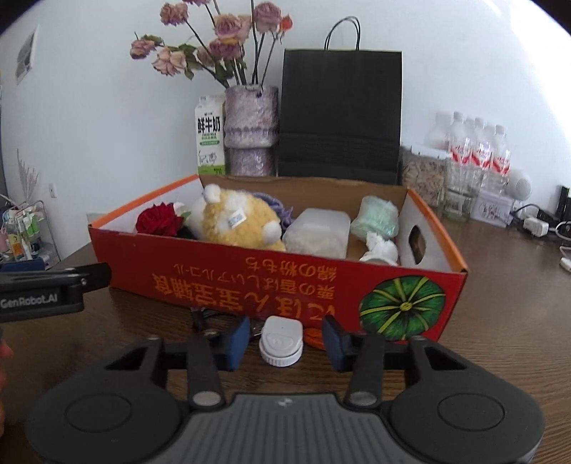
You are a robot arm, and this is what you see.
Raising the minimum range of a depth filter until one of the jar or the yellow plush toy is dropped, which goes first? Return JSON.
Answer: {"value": "the yellow plush toy"}
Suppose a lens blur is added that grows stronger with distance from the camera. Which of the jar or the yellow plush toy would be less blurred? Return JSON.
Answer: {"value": "the yellow plush toy"}
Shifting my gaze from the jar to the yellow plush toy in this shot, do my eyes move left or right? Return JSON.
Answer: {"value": "left"}
